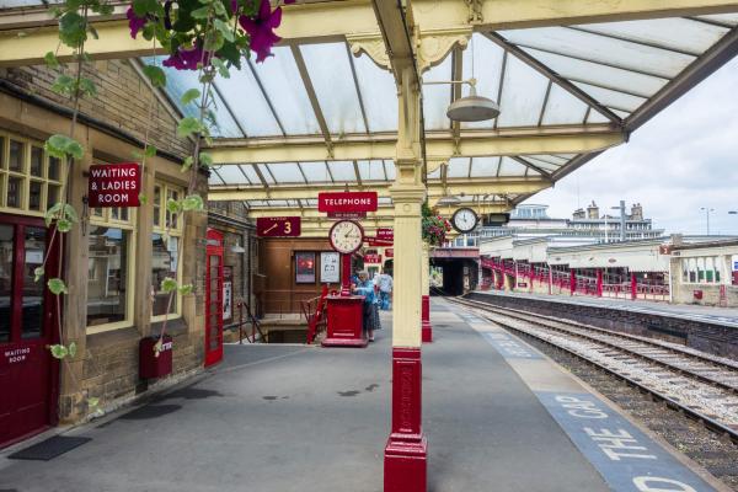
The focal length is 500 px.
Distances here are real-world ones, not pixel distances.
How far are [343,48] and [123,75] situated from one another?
318 centimetres

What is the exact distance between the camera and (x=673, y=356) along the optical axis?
1273 centimetres

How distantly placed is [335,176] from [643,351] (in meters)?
9.69

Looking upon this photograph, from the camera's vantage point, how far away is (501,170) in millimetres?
12555

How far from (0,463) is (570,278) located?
40353 millimetres

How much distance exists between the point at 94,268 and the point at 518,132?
7.26 metres

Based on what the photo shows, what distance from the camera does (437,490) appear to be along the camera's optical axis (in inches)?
156

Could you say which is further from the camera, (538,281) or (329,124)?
(538,281)

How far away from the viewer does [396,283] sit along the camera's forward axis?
4227 millimetres

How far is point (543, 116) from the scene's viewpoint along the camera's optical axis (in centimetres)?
890

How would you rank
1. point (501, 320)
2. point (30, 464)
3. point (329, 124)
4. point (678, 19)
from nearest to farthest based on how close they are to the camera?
point (30, 464) → point (678, 19) → point (329, 124) → point (501, 320)

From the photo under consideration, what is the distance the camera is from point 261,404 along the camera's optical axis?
6496mm

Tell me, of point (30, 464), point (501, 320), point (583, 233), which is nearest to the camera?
point (30, 464)

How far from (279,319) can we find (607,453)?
1455cm

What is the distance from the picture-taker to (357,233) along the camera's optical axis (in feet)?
35.2

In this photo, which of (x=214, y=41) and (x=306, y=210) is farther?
(x=306, y=210)

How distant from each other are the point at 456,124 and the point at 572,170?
3582mm

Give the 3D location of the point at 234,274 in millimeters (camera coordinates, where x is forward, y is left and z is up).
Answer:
(15930, 4331, -930)

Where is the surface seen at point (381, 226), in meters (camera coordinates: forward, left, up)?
(22.47, -0.59, 0.86)

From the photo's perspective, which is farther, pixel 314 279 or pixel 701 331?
pixel 314 279

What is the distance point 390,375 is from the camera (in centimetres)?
819

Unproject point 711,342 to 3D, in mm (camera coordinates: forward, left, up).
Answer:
(13781, -9530, -2686)

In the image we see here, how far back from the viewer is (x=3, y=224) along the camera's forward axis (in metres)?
4.94
